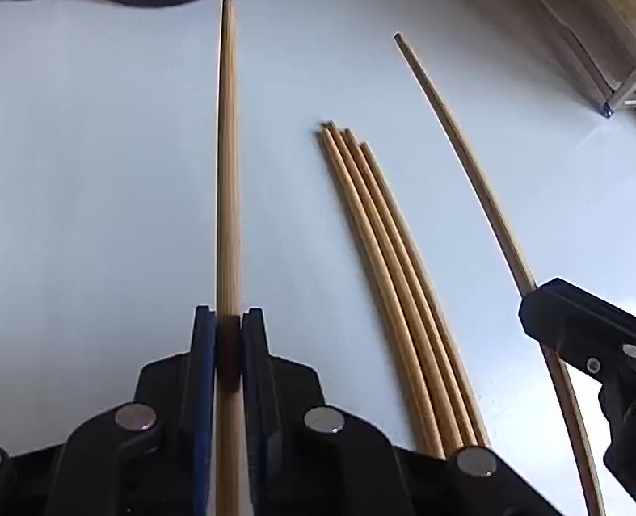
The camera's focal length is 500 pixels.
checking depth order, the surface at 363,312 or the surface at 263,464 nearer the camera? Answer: The surface at 263,464.
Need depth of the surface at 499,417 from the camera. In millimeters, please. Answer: 233 mm.
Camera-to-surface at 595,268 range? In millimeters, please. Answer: 292 mm.
